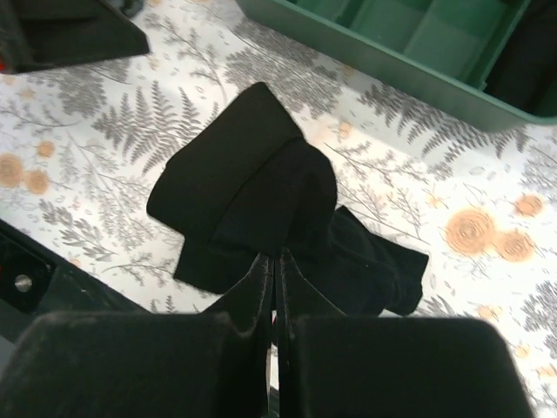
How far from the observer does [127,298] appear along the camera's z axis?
0.38 meters

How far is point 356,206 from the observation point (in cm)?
33.3

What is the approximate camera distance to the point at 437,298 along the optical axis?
0.33 metres

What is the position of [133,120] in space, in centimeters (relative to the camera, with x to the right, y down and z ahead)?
(-15.6, -9.9, 36.6)

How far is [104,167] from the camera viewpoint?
37.4 centimetres

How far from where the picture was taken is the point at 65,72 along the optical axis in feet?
1.24

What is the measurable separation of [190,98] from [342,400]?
1.200 feet

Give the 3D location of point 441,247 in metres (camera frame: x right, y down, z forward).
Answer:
(0.154, 0.033, 0.322)

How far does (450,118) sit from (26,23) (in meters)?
0.32

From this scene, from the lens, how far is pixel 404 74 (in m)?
0.27

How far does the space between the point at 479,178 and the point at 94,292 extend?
16.54 inches

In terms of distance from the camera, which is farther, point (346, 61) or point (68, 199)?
point (68, 199)

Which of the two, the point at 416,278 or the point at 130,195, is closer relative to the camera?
the point at 416,278

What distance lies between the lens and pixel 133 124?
1.202 ft

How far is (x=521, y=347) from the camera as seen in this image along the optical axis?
31.5 cm

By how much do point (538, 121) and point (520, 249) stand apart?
0.442 feet

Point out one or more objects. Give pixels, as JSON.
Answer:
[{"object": "underwear", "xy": [244, 183]}]

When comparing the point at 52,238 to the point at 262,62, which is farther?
the point at 52,238
